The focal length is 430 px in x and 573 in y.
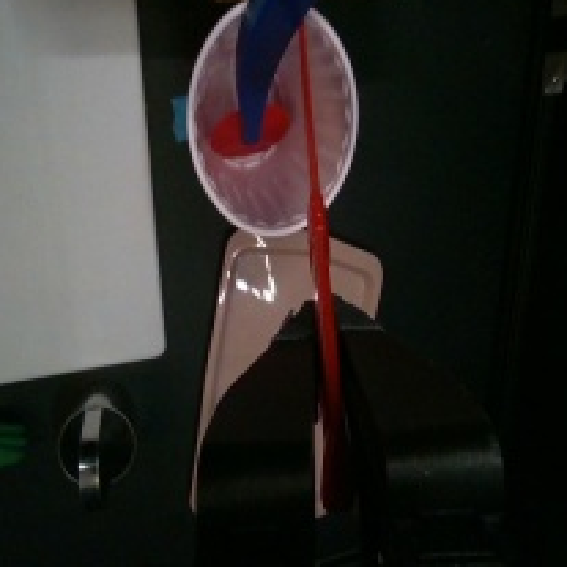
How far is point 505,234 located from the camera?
1.435 feet

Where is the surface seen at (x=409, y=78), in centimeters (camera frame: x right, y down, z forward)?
(11.1, -13.6, 36.9)

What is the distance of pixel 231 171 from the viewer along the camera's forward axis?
0.31 m

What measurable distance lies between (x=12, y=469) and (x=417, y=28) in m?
0.44

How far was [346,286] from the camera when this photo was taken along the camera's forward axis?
40.2cm

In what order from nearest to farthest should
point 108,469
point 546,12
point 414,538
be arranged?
point 414,538 → point 108,469 → point 546,12

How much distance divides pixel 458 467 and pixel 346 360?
37 mm

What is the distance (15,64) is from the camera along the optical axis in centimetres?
29.2

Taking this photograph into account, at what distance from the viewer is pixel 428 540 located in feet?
0.23

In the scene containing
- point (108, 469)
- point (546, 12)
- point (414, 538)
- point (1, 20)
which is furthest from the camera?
point (546, 12)

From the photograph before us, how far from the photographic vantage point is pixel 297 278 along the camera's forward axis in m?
0.39

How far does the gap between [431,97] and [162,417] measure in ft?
1.06

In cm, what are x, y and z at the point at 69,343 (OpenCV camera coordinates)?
(-17.0, 3.6, 35.0)

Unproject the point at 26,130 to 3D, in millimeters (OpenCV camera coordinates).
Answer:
(-180, -80, 304)

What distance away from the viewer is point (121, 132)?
12.61 inches

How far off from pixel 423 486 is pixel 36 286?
13.26 inches

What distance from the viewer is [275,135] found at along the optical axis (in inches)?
12.40

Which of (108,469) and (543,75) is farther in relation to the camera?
(543,75)

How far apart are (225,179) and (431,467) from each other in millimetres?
245

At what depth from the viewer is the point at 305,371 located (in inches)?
3.78

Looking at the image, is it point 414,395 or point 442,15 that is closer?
point 414,395

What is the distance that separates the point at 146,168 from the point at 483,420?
30.4cm

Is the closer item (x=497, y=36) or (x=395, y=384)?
(x=395, y=384)
